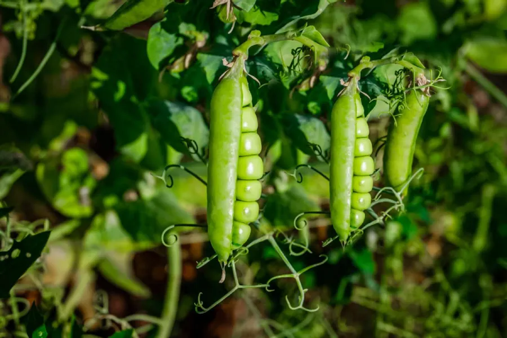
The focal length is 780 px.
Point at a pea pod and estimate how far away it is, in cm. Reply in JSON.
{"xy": [232, 164], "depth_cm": 30.2}
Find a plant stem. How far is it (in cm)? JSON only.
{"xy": [276, 38], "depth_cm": 31.5}
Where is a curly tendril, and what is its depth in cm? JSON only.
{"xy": [385, 214], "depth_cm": 33.7}
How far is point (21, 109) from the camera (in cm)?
49.5
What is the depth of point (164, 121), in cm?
40.2
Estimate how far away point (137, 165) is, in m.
0.470
